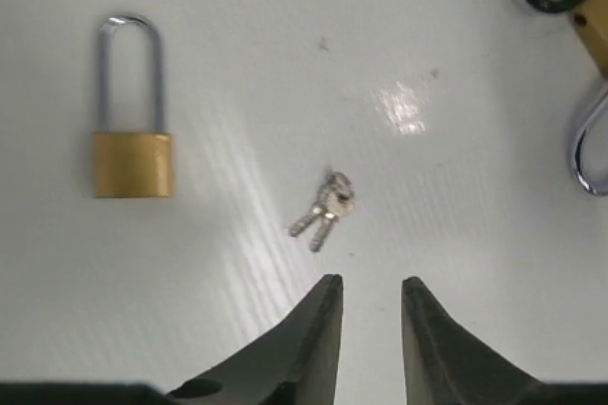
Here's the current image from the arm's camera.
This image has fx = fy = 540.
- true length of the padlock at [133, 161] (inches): 3
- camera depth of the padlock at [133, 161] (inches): 8
